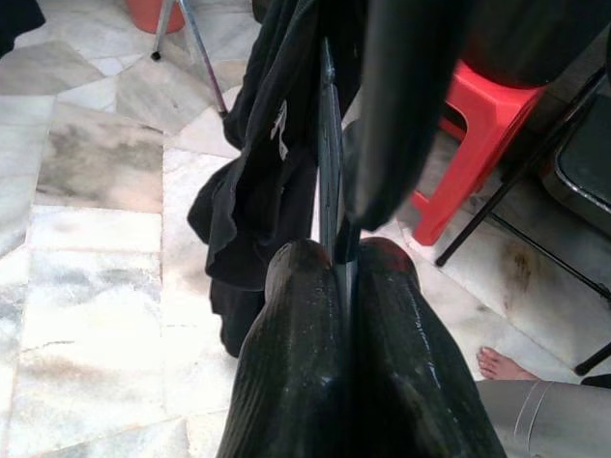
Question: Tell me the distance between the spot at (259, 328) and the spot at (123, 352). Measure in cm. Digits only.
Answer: 85.7

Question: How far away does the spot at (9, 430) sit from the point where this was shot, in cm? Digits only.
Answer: 71.5

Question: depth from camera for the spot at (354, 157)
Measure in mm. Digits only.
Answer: 71

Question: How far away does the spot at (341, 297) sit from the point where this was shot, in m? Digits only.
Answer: 0.072

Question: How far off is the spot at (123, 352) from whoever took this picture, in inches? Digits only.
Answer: 31.8

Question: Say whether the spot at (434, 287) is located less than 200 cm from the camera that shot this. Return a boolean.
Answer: true

